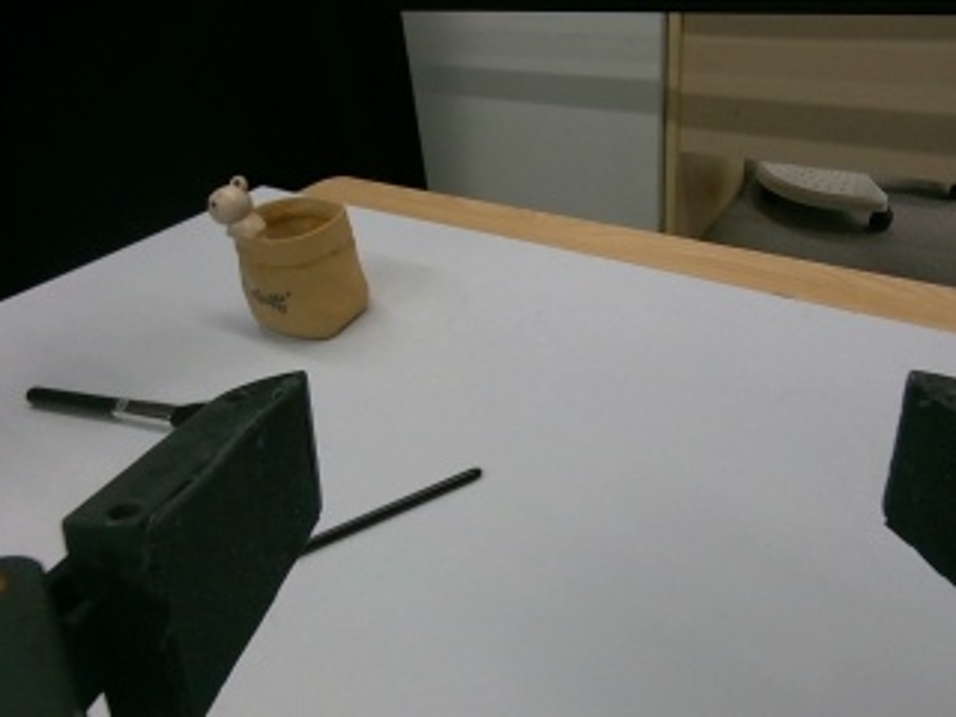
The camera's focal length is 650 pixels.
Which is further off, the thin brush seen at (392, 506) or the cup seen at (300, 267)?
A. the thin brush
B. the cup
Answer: B
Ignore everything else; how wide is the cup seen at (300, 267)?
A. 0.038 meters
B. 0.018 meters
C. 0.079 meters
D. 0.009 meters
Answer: C
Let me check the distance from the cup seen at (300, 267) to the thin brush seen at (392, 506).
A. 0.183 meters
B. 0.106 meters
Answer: A
